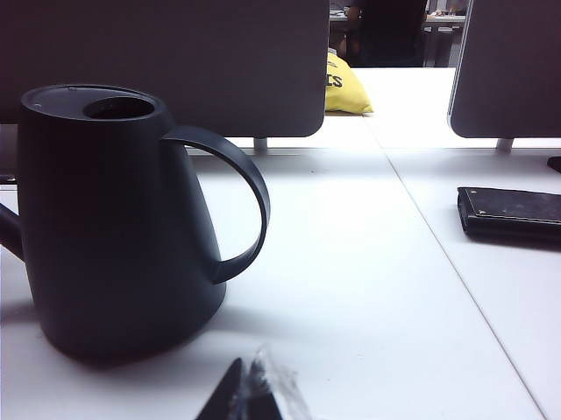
distance from camera to the spot at (388, 35) (millimeters): 2956
the spot at (406, 59) distance from lens (millimeters): 3040
Euclidean the watering can at (115, 219)–the spot at (388, 35) (millimeters): 3126
viewer distance to the watering can at (115, 219) (millimeters): 242
depth reading for the spot at (4, 212) (millimeters): 300
the spot at (4, 212) → the spot at (173, 186) length (millimeters): 146
the spot at (508, 231) → the spot at (406, 59) length (millimeters): 2949
